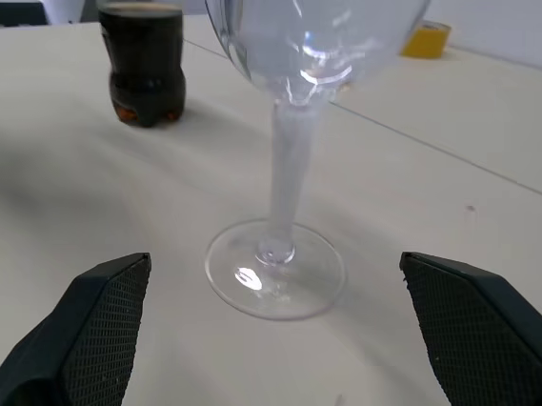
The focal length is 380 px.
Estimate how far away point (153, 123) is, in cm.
35.0
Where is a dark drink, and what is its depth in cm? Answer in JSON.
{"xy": [152, 48], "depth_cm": 30.4}
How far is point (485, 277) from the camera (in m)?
0.074
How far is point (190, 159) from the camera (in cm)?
30.7
